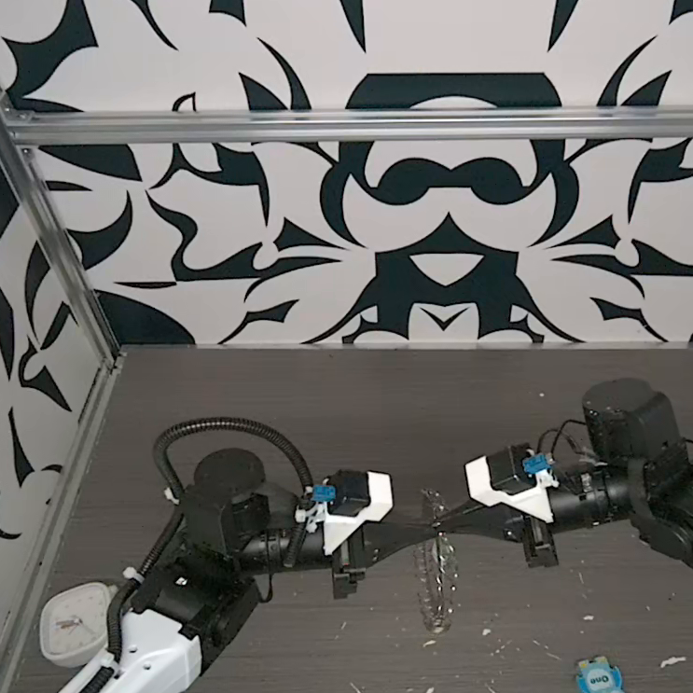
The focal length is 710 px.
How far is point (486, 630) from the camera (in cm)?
91.0
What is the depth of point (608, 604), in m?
0.94
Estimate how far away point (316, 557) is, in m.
0.63
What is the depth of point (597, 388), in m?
0.59
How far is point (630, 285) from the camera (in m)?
1.19
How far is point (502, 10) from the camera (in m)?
0.86
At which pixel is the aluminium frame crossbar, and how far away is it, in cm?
(17, 124), 92.8 cm
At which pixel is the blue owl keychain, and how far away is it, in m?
(602, 685), 0.850 m
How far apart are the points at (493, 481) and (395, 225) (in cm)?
64.7
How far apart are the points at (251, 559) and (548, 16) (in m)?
0.72
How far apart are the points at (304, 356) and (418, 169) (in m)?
0.38
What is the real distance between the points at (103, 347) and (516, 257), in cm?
72.8
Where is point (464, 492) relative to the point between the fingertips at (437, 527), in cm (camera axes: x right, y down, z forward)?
1.8, -4.3, -9.4
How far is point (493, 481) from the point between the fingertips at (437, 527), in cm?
12.5
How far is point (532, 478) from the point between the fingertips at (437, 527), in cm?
13.5
